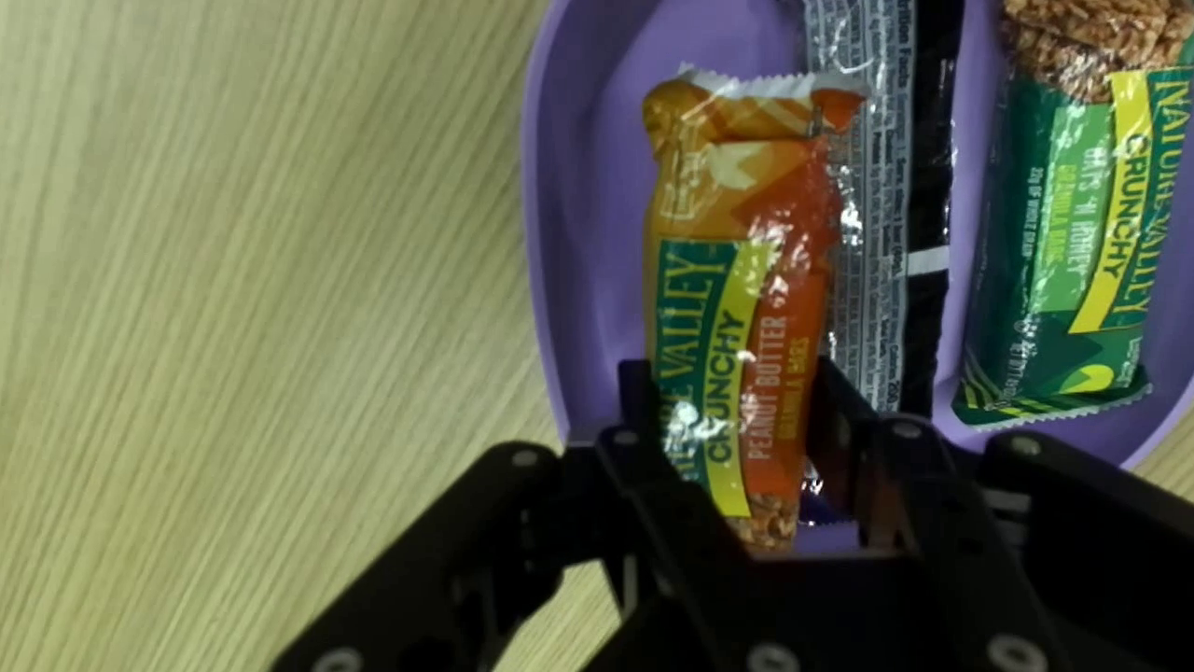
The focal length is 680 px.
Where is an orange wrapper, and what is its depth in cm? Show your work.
Pixel: (742, 298)
Edges: (644, 290), (825, 318)
Apparent size = sqrt((825 - 644)^2 + (318 - 290)^2) = 183 px
True size ≈ 3.9 cm
Depth = focal length * true size / apparent size = 680 * 3.9 / 183 = 14.5 cm
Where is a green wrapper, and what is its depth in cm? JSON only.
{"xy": [1069, 244], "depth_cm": 17.6}
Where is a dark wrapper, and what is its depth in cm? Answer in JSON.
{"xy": [880, 214], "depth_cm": 17.1}
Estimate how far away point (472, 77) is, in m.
0.173
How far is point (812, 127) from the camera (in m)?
0.135
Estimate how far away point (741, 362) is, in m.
0.148
